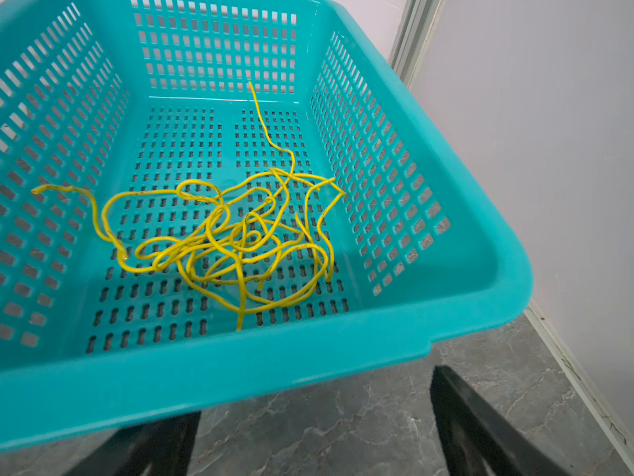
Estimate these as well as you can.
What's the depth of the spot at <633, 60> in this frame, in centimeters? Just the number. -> 19.1
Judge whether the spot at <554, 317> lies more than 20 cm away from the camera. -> yep
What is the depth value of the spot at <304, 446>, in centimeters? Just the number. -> 15.3
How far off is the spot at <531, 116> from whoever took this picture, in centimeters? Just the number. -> 26.0
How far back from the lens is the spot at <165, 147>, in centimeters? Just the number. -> 26.0
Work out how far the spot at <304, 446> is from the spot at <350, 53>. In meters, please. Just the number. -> 0.280
